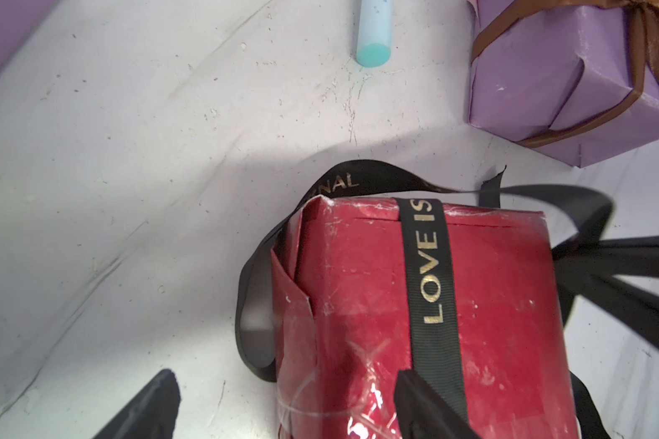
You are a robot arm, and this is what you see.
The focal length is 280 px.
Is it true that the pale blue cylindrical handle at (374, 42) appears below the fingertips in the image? No.
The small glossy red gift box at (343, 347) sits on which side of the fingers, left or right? Right.
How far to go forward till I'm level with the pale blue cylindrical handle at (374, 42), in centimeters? 17.9 cm.
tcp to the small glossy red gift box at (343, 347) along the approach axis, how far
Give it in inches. 0.7 in.
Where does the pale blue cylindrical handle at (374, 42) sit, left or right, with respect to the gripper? Right.
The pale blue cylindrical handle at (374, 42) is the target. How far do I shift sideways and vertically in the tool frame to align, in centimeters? Right 6.1 cm / up 10.8 cm.
